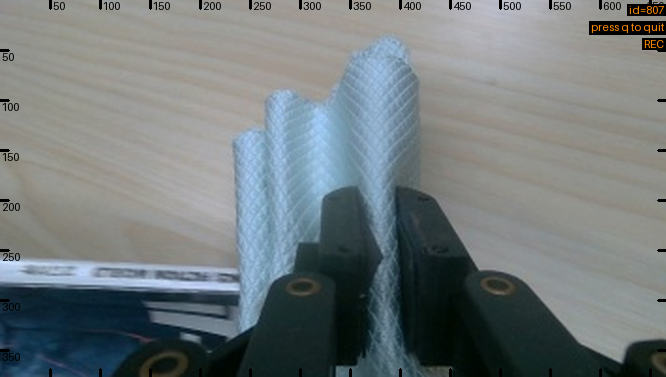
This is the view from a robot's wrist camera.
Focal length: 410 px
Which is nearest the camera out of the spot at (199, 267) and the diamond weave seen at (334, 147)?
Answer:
The diamond weave seen at (334, 147).
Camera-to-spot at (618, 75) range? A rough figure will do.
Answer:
16 cm.
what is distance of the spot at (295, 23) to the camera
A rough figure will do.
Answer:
21 cm.
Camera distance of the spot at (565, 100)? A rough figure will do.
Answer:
16 cm.
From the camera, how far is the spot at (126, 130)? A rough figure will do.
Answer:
20 cm.
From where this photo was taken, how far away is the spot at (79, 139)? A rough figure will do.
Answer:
20 cm.
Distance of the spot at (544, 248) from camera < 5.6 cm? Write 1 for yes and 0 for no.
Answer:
0
